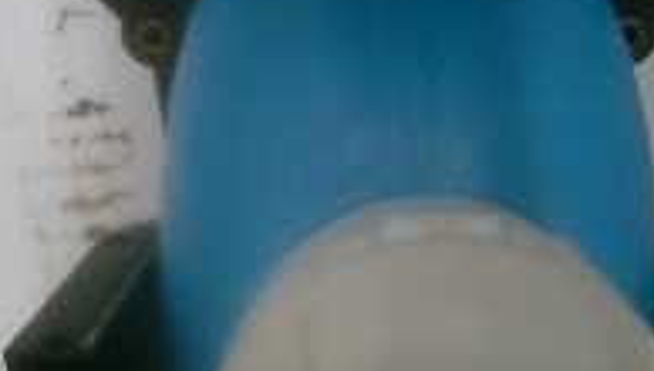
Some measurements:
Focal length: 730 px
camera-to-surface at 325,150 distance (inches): 3
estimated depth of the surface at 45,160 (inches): 11
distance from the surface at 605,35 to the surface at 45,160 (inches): 9
